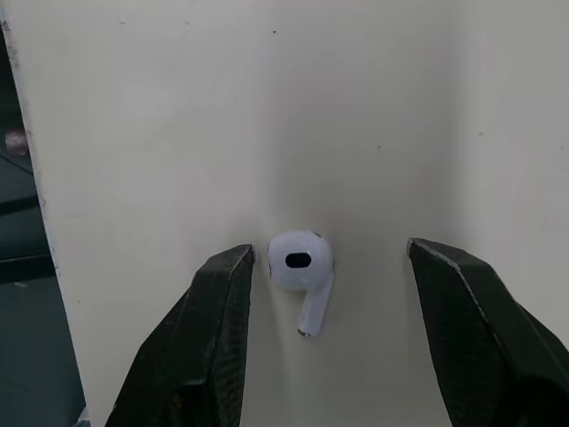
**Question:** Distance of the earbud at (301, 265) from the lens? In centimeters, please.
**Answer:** 10.3

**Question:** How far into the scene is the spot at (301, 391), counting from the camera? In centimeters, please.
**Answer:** 11.5

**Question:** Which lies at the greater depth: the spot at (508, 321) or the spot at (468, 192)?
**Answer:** spot at (468, 192)

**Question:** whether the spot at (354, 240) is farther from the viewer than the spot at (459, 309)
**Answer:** Yes.

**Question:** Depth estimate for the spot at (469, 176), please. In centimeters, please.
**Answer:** 10.5

